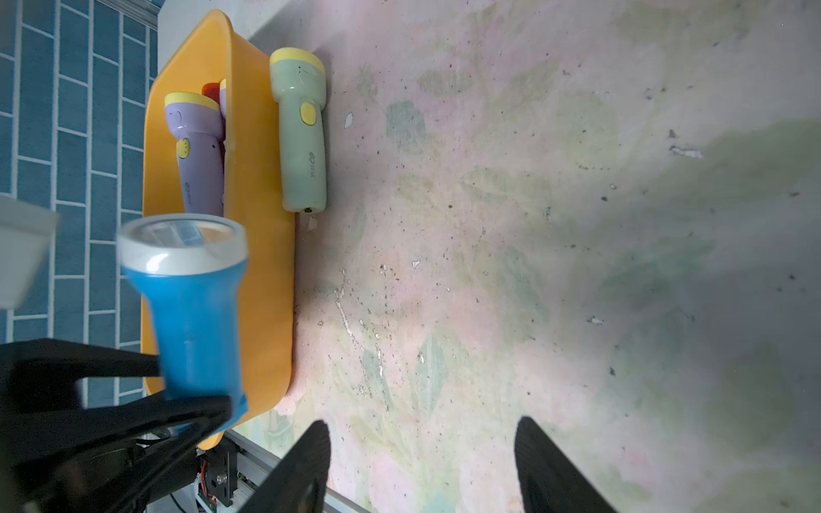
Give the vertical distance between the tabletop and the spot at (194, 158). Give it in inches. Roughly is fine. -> 3 inches
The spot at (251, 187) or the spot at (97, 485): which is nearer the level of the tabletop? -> the spot at (251, 187)
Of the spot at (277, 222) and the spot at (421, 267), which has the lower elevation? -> the spot at (421, 267)
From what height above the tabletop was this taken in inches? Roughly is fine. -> 7 inches
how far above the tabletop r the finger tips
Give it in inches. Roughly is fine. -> 4 inches
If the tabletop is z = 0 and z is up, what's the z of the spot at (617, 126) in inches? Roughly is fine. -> 0 inches
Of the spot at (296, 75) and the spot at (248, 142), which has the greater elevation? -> the spot at (248, 142)
